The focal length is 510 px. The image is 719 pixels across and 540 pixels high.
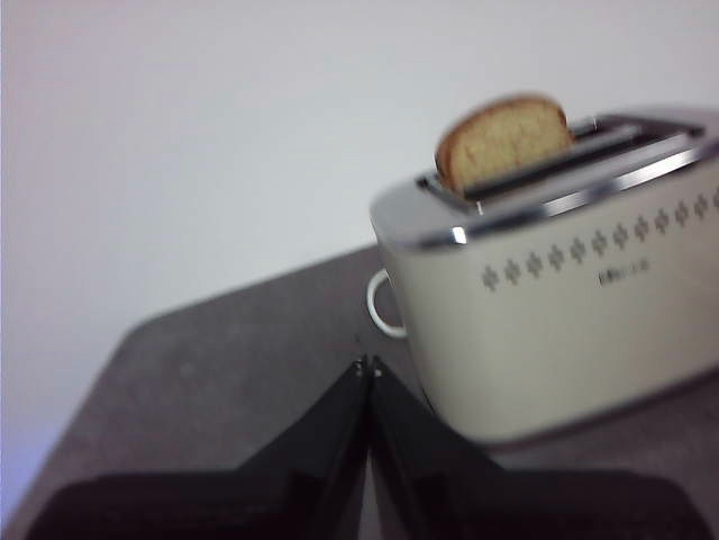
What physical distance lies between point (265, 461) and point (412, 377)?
41.2 cm

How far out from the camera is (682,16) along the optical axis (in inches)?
30.58

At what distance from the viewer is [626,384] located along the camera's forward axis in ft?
1.141

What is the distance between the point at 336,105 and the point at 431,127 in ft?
0.494

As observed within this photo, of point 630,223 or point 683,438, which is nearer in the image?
point 630,223

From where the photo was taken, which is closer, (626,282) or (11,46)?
(626,282)

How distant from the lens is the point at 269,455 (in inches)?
3.31

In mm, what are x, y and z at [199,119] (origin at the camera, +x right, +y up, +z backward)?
(-237, 212, -720)

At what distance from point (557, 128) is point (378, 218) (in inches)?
5.85

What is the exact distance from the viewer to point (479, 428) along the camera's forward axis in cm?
35.5

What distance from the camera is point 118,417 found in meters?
0.569

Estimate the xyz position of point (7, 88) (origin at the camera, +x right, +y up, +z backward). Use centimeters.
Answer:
(-47.6, 24.1, -67.3)

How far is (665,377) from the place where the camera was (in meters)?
0.352

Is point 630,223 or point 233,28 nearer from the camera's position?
point 630,223

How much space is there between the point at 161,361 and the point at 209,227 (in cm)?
21.7

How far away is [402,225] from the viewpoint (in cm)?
32.9

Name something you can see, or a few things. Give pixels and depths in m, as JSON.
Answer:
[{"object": "cream toaster", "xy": [562, 326], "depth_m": 0.319}]

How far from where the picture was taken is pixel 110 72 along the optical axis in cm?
68.6
